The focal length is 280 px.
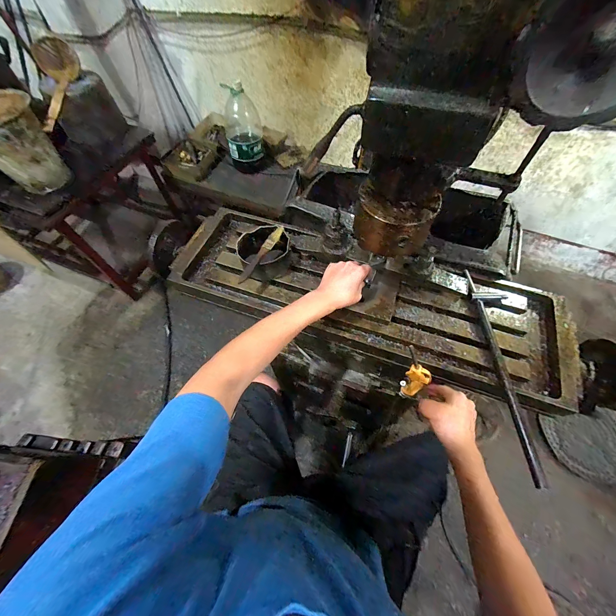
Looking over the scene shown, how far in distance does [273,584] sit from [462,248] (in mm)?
618

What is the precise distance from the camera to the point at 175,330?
1.507 metres

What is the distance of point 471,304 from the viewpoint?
1.796 feet

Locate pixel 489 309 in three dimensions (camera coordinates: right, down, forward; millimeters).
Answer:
(365, 2, 553)

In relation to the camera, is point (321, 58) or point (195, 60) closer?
point (321, 58)

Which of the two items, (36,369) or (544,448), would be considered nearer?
(544,448)

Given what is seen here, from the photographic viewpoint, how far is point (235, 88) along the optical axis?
46.59 inches

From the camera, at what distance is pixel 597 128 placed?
1112 millimetres

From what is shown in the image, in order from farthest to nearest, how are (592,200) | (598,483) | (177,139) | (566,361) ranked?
(177,139) > (592,200) > (598,483) > (566,361)

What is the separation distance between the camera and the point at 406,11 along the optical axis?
0.726 feet

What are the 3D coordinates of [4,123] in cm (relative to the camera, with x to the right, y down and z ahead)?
(-94.1, -57.1, 85.3)

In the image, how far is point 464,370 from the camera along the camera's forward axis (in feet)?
1.631

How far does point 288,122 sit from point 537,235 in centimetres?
156.9

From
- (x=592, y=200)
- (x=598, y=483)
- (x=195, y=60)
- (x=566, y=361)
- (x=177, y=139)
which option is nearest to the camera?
(x=566, y=361)

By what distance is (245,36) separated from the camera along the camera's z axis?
132.9 centimetres

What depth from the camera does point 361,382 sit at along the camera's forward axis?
0.645 m

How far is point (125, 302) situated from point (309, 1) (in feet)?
5.560

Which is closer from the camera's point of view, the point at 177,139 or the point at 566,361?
the point at 566,361

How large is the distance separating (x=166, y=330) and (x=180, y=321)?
87 mm

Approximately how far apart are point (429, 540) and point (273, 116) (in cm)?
210.9

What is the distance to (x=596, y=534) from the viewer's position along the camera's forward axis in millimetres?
1113

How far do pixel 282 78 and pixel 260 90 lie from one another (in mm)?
141

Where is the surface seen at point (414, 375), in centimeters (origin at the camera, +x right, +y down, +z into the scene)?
(20.1, 12.8, 51.9)
